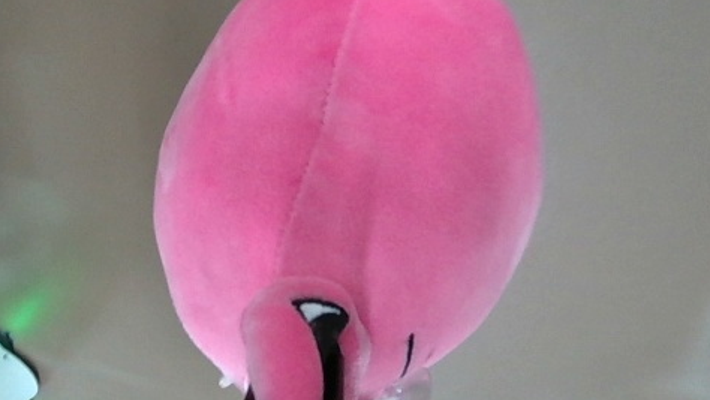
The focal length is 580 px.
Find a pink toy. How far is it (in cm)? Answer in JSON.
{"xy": [351, 165], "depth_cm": 15.4}
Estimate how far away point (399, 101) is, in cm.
16.1
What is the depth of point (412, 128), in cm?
16.1
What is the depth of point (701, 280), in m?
0.53
